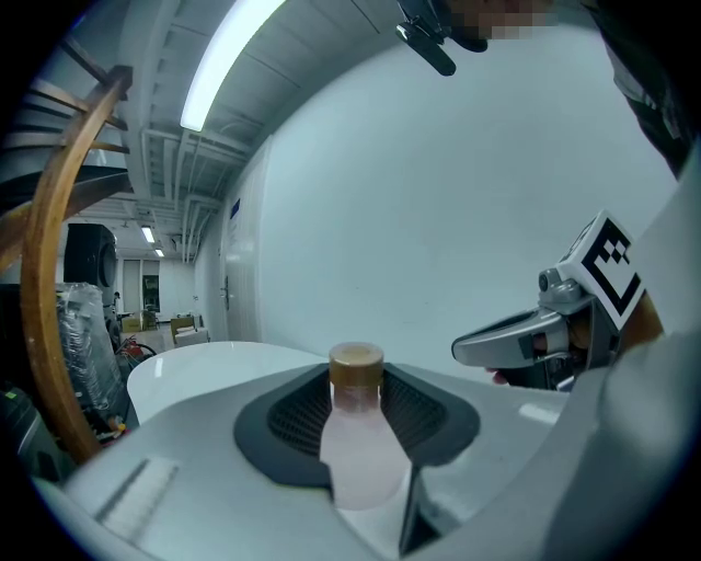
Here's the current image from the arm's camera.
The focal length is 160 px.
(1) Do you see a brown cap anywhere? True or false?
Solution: True
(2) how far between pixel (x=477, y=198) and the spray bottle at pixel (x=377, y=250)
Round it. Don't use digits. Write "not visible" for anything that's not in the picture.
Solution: not visible
